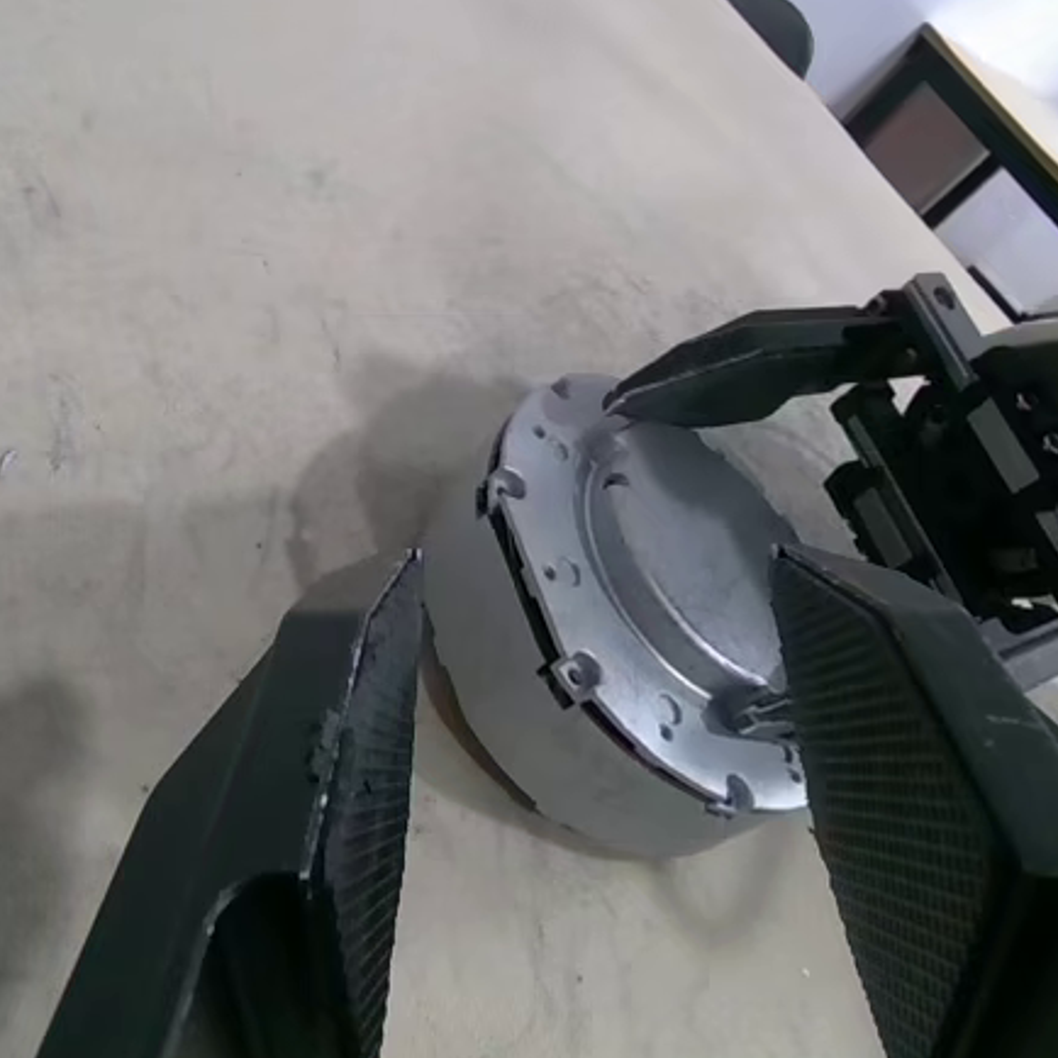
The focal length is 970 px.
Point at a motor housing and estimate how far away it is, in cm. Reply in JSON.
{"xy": [520, 747], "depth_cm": 15.8}
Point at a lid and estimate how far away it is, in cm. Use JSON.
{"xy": [671, 574], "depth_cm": 16.4}
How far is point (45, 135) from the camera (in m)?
0.19
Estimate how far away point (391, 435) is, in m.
0.20
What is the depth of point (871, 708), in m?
0.08
